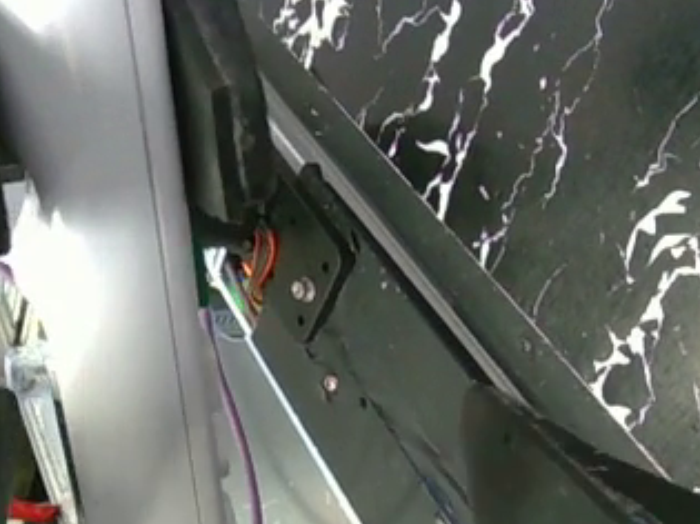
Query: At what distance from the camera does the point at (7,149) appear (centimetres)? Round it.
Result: 10 centimetres.
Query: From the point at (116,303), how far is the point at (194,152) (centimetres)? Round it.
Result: 2 centimetres.
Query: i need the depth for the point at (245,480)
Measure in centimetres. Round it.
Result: 56 centimetres.
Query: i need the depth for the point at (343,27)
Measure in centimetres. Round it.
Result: 47 centimetres.
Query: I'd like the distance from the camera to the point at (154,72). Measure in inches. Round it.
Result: 3 inches.
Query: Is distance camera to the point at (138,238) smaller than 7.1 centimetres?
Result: No.
